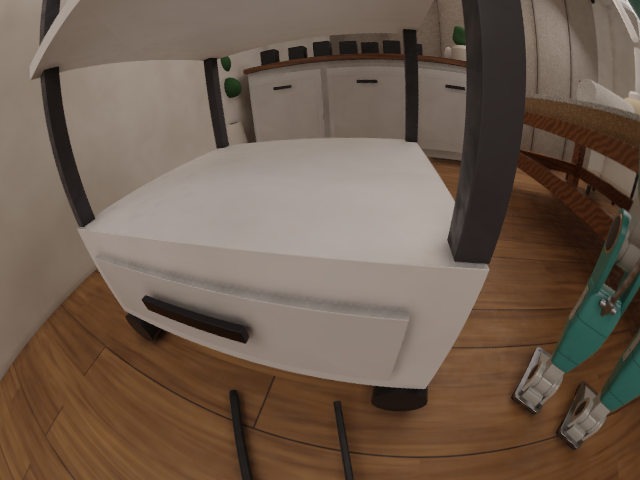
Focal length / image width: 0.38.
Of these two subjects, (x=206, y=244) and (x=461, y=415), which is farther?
(x=461, y=415)

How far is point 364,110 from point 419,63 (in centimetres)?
68.5

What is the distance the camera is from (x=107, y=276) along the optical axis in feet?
1.459

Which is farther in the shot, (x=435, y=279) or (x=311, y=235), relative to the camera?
(x=311, y=235)

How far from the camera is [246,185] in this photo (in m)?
0.480

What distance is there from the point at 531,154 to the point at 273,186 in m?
2.042

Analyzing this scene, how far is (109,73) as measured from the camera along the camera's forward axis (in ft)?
2.631

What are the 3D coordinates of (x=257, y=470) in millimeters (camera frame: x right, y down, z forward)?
(-130, 478, 336)

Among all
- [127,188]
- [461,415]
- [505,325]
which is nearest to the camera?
[461,415]

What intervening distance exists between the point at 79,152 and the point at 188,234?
125.2 cm

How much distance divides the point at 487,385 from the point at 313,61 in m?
2.419

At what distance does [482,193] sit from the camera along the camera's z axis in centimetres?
18.5

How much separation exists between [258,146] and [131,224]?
2.015ft

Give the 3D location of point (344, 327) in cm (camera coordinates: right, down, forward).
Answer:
(3.0, 10.9, 29.1)

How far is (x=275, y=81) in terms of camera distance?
77.76 inches

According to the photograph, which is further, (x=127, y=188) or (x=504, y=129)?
(x=127, y=188)

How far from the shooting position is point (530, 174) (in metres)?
1.106

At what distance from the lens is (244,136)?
89.29 inches

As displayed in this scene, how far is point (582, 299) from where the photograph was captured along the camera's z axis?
0.902 ft

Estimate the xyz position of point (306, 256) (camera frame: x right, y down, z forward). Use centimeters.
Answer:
(-1.4, 1.8, 26.2)

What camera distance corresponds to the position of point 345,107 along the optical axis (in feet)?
6.510

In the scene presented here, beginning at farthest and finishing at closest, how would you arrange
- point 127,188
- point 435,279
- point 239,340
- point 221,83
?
point 221,83 → point 127,188 → point 239,340 → point 435,279

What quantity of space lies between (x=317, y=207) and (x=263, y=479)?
549mm
